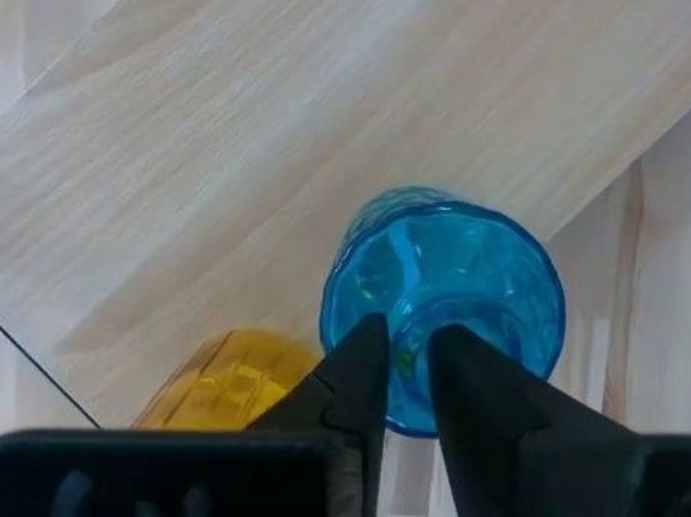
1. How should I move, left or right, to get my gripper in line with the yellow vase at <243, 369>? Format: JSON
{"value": "left"}
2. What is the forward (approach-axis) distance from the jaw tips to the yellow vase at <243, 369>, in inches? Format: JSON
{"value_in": 1.9}
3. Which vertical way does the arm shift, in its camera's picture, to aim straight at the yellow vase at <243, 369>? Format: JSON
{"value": "down"}
